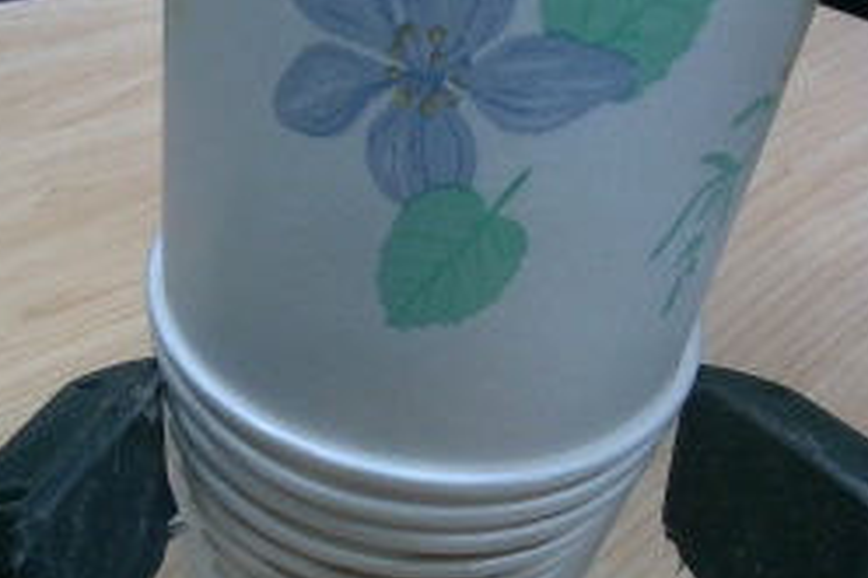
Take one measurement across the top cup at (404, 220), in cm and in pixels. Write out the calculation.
Actual span ~ 4.6 cm
Edge pixels: (166, 220), (729, 220)
Span in pixels = 729 - 166 = 563 px
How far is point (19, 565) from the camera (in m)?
0.065
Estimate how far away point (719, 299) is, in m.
0.262
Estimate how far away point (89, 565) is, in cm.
7.3
